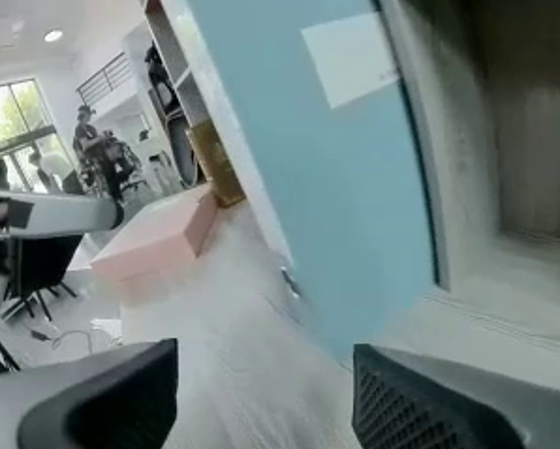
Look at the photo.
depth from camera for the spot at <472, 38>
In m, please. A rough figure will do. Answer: Estimated at 0.21 meters.
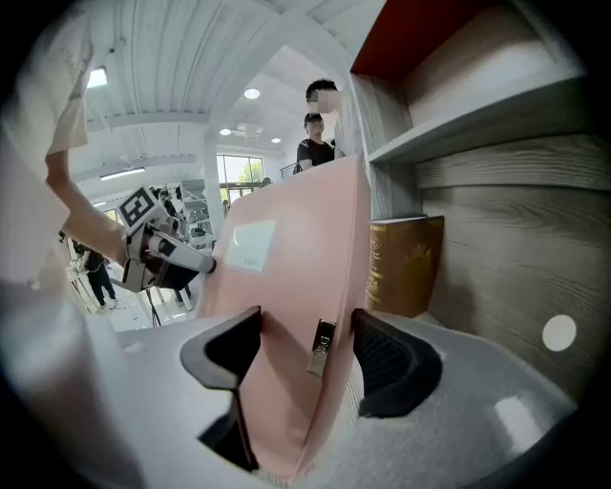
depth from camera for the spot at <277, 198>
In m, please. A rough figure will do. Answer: Estimated at 0.14 meters.
